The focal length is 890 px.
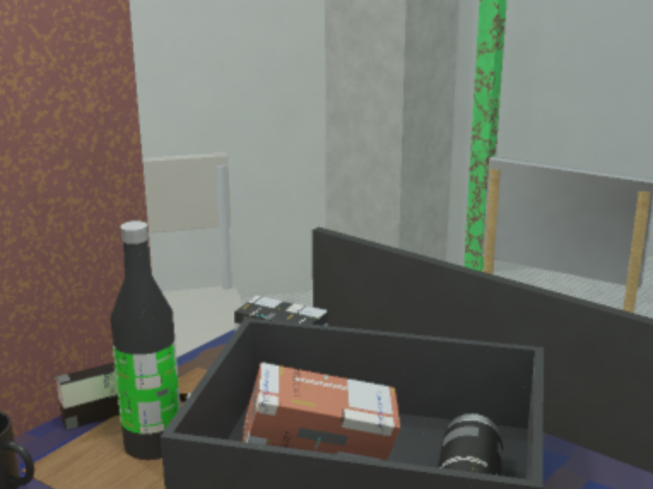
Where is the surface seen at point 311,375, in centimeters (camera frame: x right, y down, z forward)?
(-1.6, 14.8, 100.4)

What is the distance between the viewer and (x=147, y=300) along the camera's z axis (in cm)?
105.5

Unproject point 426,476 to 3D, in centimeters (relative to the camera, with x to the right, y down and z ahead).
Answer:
(10.1, 23.3, 89.5)

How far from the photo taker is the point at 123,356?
1.069 metres

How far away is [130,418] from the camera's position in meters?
1.099

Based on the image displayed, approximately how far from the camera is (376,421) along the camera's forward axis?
96.6cm

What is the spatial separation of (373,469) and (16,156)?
79.1 cm

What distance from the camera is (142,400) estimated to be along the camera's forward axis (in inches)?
42.73

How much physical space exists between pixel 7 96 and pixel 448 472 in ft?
2.864

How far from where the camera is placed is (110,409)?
120.4 cm

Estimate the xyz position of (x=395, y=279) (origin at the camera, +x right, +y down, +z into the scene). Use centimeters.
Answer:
(11.7, 5.9, 150.2)

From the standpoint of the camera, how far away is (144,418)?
1094 mm

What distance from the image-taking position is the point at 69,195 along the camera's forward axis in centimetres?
146.3

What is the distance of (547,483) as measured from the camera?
1076 millimetres
